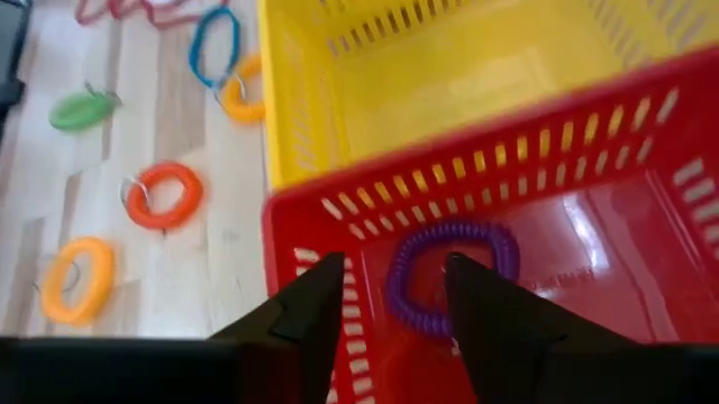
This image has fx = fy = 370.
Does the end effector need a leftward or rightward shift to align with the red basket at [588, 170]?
right
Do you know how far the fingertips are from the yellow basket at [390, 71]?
5.1 inches
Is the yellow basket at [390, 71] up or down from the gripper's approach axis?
up
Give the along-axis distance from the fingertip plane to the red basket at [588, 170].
1.4 inches
